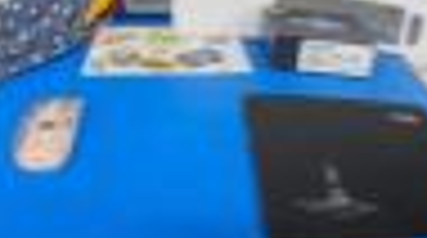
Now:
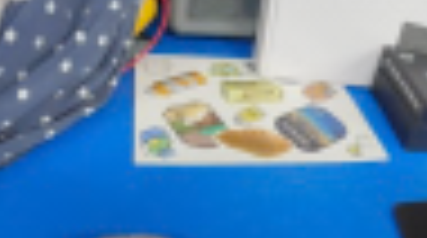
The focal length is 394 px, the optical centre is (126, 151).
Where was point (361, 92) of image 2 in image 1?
[252, 40]
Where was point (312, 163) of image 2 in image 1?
[190, 73]
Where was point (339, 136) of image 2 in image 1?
[217, 61]
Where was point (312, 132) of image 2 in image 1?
[198, 59]
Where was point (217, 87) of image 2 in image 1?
[146, 40]
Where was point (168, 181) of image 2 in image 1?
[98, 81]
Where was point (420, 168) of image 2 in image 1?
[279, 79]
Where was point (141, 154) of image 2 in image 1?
[86, 70]
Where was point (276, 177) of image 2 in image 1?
[163, 79]
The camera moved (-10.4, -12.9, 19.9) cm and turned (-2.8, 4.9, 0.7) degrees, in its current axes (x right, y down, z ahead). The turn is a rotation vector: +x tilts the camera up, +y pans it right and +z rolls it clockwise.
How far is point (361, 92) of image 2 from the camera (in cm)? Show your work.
In image 1: (252, 40)
Lens distortion: too large to triangulate
Depth by eye ≈ 34.6 cm
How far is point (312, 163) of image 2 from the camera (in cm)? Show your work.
In image 1: (190, 73)
Lens distortion: too large to triangulate
Depth by eye ≈ 27.6 cm
